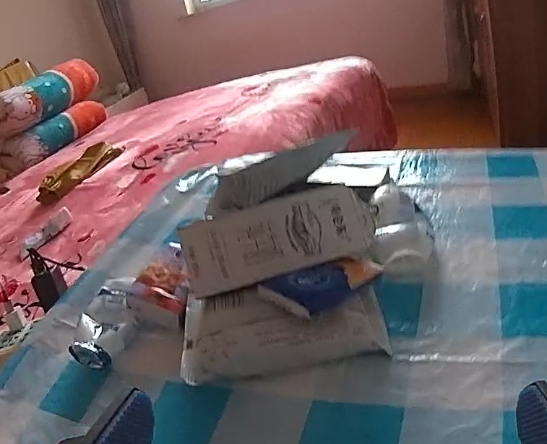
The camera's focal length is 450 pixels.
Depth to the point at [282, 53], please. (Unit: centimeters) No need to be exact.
280 centimetres.
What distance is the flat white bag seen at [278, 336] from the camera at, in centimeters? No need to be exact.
28 centimetres.
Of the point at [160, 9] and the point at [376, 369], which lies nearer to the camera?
The point at [376, 369].
